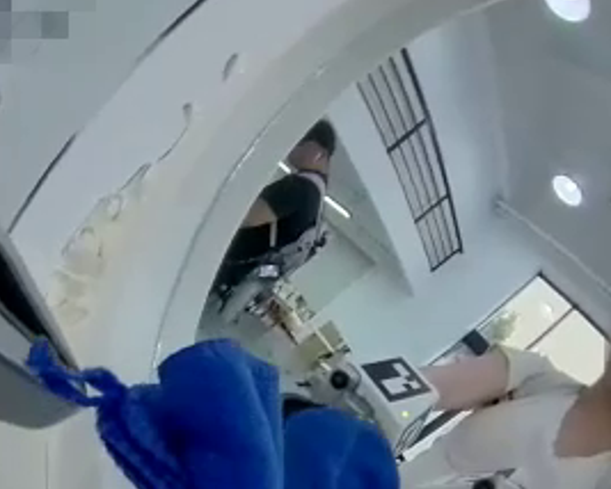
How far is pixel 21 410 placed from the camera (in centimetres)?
8.0

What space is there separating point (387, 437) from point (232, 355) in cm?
21.4

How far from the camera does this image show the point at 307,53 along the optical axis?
0.274 meters

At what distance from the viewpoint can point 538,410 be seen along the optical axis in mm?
459

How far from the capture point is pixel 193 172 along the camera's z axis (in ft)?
0.818

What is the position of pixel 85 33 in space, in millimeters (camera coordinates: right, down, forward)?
(-575, -642, 837)

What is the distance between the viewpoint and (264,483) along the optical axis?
75 mm

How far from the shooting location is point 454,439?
46.4 centimetres

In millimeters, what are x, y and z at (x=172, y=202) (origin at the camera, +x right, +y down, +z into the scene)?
(-93, -33, 240)

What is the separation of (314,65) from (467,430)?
51.5 centimetres

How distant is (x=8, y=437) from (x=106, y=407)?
7.61 inches

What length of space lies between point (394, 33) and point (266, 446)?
1.070 feet

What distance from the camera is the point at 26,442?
169 mm

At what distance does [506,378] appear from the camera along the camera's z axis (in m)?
0.518

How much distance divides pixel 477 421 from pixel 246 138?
510mm

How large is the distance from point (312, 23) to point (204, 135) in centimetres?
12.4

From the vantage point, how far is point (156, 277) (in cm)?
22.1

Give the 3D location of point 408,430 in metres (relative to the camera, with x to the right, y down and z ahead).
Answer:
(0.089, 0.145, 0.254)
